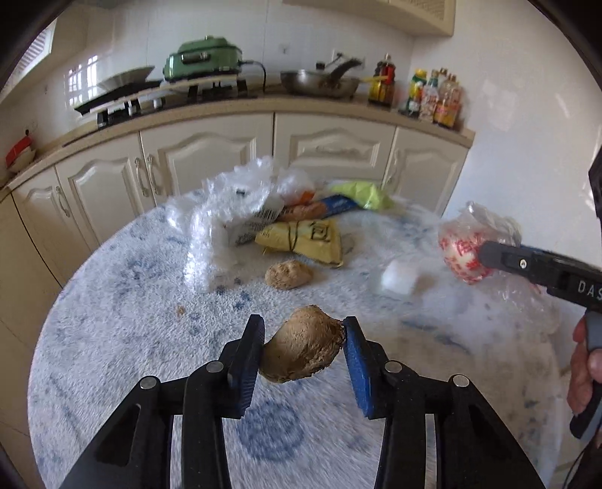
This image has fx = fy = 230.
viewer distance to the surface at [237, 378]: 7.3 cm.
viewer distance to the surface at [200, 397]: 6.1 cm.
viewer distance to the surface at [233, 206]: 19.7 cm.
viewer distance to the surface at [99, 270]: 19.1 cm.
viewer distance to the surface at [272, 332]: 17.1 cm.
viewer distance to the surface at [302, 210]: 25.9 cm.
